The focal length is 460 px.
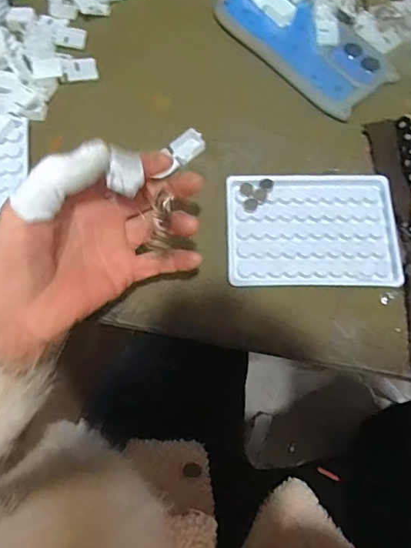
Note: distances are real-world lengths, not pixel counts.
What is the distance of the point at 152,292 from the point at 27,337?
0.113 m

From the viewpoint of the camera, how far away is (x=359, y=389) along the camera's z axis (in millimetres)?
969

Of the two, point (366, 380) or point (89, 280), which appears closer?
point (89, 280)

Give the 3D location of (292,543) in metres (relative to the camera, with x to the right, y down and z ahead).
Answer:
(0.069, 0.214, 0.362)

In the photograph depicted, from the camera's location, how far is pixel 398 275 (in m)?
0.350

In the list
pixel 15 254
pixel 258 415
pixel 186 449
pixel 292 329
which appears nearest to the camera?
pixel 15 254

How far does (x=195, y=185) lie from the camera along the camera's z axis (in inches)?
11.86

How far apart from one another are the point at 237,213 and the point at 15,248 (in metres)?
0.182

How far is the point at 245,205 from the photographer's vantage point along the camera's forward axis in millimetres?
371

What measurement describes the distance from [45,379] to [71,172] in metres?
0.122

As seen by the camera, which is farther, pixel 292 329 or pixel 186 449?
pixel 186 449

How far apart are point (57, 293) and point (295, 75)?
293 millimetres

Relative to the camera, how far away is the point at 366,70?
0.423m

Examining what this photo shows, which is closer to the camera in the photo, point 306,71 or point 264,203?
point 264,203

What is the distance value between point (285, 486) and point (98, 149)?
0.345 metres

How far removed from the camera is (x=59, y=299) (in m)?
0.274

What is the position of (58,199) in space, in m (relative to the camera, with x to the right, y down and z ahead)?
(-0.081, -0.041, 0.253)

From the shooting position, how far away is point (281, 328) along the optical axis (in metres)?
0.341

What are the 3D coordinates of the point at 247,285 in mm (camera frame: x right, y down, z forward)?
(32, 9, 350)

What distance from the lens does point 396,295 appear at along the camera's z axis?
352 mm

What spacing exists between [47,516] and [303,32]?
1.434ft

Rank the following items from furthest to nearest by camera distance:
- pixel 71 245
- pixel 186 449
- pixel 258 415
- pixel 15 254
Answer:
pixel 258 415 → pixel 186 449 → pixel 71 245 → pixel 15 254

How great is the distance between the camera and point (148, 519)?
0.833 feet
